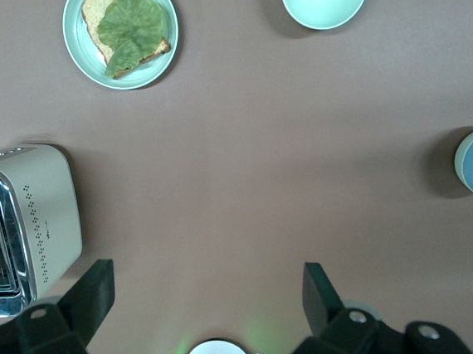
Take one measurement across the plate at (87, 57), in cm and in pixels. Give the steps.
Real size ≈ 19.8 cm
Opposite edges: (62, 27), (177, 27)
Size in the image = 177 - 62 = 115 px
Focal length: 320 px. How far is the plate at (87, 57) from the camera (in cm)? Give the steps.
Distance = focal length * real size / size in the image = 320 * 19.8 / 115 = 55.1 cm
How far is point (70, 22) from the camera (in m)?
0.547
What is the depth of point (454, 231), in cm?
63.1
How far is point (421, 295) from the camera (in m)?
0.663
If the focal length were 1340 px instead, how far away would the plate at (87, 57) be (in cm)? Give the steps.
Distance = focal length * real size / size in the image = 1340 * 19.8 / 115 = 230.7 cm
